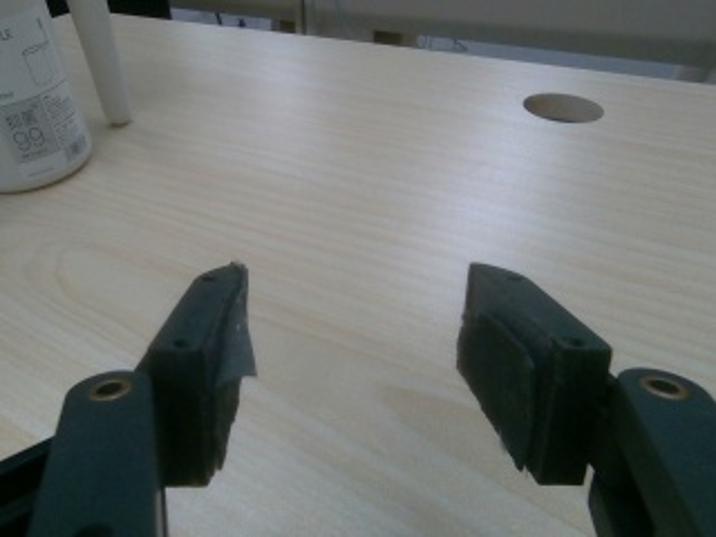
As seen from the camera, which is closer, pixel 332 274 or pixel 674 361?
pixel 674 361

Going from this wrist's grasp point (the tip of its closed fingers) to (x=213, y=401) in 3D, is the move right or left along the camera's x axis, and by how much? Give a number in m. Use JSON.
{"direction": "left", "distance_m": 0.020}

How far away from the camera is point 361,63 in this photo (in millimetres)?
389

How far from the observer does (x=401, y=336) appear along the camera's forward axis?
175 mm

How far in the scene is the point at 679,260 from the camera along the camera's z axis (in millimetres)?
207

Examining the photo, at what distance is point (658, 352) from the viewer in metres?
0.171

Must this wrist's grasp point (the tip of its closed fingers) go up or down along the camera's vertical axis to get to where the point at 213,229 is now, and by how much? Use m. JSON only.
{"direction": "up", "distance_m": 0.027}

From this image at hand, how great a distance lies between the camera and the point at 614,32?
1.325m

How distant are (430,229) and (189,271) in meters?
0.108

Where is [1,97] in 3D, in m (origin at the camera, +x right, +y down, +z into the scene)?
(-0.165, -0.079, 0.208)

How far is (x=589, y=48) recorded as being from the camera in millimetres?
1369

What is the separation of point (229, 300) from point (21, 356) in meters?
0.126

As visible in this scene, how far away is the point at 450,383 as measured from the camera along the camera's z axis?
161 millimetres

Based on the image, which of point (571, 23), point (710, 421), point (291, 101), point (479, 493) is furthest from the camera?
point (571, 23)

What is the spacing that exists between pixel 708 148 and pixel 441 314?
0.200 meters

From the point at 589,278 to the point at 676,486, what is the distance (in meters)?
0.157

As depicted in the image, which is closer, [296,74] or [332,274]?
[332,274]

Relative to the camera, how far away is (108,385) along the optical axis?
6.6cm

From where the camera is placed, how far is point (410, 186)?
0.250 meters

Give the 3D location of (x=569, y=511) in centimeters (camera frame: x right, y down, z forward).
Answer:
(5.5, 6.3, 13.2)

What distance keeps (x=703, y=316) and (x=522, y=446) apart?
14.1 cm

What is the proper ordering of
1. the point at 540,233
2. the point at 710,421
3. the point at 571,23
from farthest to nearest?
the point at 571,23, the point at 540,233, the point at 710,421

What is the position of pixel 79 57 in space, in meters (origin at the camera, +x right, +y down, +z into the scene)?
(-0.246, -0.188, 0.406)

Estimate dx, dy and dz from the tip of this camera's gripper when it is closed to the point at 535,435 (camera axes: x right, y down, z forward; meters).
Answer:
(0.029, 0.017, -0.035)

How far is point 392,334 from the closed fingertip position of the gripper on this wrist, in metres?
0.067

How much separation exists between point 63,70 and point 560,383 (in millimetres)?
263

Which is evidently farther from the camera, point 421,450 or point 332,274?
point 332,274
